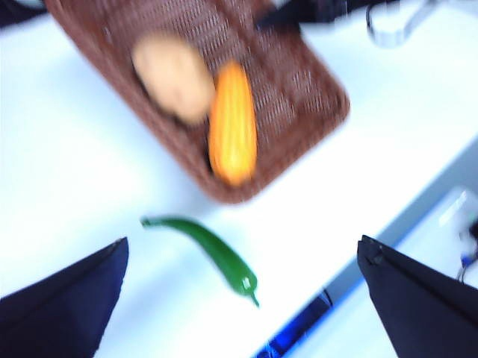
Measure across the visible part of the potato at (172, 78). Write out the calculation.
Real size ≈ 6.4 cm
Endpoints: (148, 93), (203, 61)
Size in the image = √((203 − 148)² + (93 − 61)²) = 64 px
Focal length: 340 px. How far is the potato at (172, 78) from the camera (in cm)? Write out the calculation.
Distance = focal length × real size / size in the image = 340 × 6.4 / 64 = 34.0 cm
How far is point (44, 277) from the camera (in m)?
0.381
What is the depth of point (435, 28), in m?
0.634
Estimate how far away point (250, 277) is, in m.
0.373
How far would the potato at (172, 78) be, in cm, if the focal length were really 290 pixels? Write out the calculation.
Distance = focal length × real size / size in the image = 290 × 6.4 / 64 = 29.0 cm
